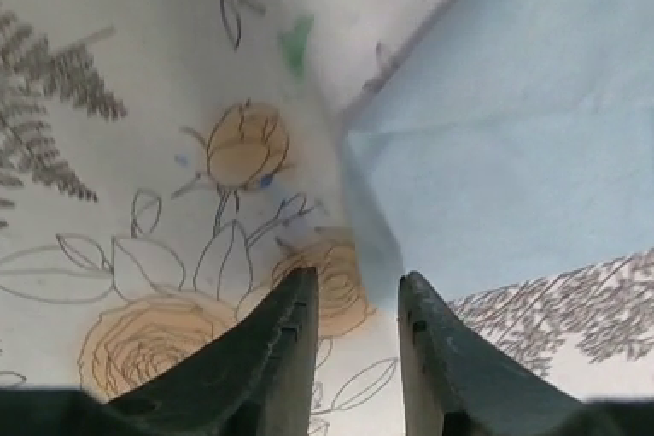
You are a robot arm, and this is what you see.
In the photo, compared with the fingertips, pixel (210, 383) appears lower.
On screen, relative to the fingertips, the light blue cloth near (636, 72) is higher.
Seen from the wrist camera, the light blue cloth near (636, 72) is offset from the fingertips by 2.4 in to the right.
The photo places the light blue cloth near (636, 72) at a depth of 5.8 in.
